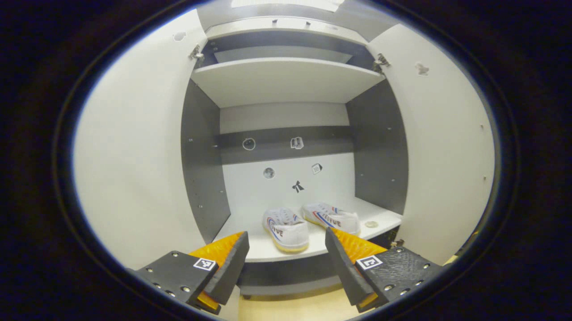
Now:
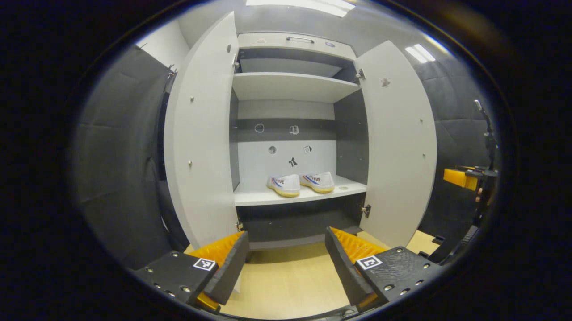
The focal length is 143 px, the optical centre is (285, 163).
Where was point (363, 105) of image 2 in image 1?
[395, 102]
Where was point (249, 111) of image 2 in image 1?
[234, 121]
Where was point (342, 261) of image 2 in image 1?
on the gripper
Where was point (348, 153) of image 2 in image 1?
[373, 171]
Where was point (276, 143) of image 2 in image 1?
[274, 163]
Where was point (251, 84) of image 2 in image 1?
[228, 82]
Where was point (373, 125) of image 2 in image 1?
[410, 131]
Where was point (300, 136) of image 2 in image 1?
[306, 151]
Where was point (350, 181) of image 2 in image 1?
[377, 208]
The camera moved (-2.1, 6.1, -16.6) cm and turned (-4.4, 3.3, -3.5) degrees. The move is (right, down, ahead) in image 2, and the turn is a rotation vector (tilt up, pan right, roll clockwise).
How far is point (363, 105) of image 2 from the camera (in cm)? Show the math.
Same point in image 1: (395, 102)
Lens distortion: too large to triangulate
Depth by eye ≈ 42.7 cm
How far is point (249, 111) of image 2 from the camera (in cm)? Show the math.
Same point in image 1: (234, 121)
Lens distortion: too large to triangulate
Depth by eye ≈ 56.8 cm
